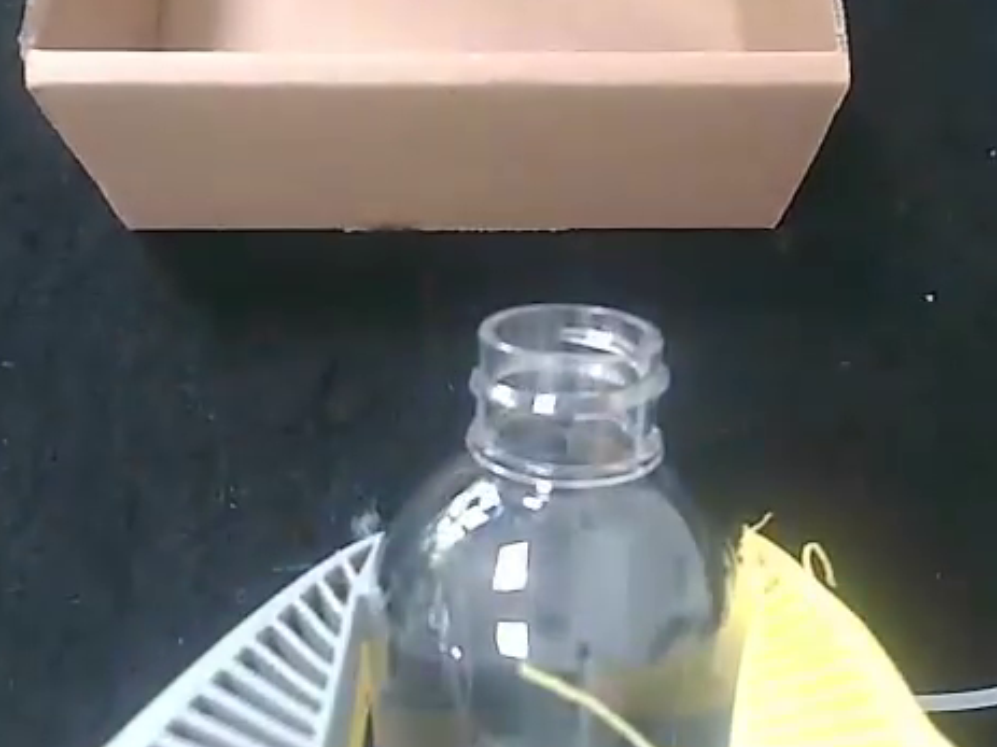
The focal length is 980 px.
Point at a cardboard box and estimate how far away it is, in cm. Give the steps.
Position in the image: (433, 134)
Edges: (24, 76), (849, 76)
Span in pixels = 849 - 24 = 825 px
Physical span: about 15.8 cm
Depth = focal length * physical span / span in pixels = 980 * 15.8 / 825 = 18.8 cm
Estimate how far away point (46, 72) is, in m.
0.185
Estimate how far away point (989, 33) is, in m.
0.280
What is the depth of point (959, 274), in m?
0.247
